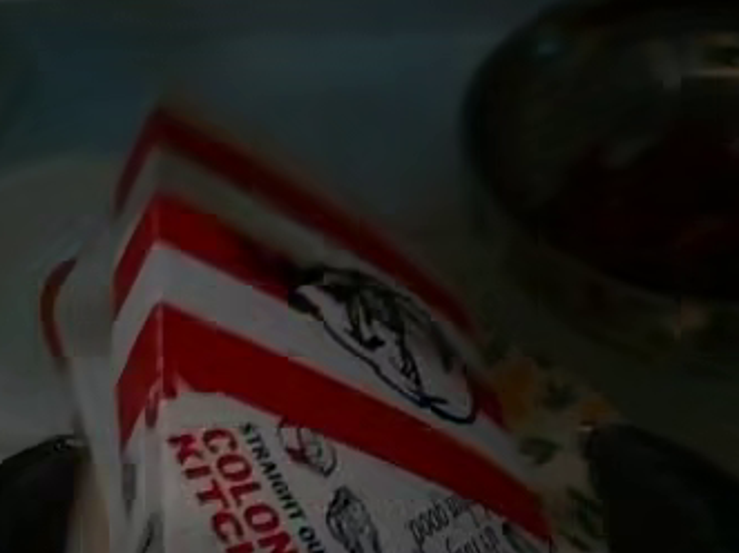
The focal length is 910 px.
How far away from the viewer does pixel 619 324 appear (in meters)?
0.31

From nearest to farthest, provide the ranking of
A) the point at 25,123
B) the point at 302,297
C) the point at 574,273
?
1. the point at 302,297
2. the point at 574,273
3. the point at 25,123

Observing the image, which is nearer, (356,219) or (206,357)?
(206,357)

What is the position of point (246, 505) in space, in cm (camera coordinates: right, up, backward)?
(-1.9, -3.5, -13.5)

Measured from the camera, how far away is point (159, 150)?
199 millimetres

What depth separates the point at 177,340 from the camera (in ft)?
0.52

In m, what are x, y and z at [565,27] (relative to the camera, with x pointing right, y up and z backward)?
(0.075, 0.096, -0.368)

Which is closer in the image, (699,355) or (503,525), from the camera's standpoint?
(503,525)

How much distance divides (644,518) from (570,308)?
230 millimetres

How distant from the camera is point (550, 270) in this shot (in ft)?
1.00

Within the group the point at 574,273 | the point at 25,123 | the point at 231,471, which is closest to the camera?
the point at 231,471

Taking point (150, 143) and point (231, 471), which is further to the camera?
point (150, 143)

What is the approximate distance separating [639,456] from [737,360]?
0.754ft

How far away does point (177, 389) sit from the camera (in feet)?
0.48

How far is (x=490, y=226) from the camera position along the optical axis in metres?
0.32

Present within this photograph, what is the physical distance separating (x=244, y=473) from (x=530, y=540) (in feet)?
0.22

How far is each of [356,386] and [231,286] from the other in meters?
0.03

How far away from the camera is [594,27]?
366mm

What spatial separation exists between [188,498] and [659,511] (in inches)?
2.66

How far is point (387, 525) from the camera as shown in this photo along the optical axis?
15.1 cm

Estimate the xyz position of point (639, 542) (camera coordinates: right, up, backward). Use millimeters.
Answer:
(27, -27, -93)

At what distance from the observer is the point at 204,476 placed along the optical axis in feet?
0.44

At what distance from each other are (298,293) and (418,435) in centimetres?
4.0
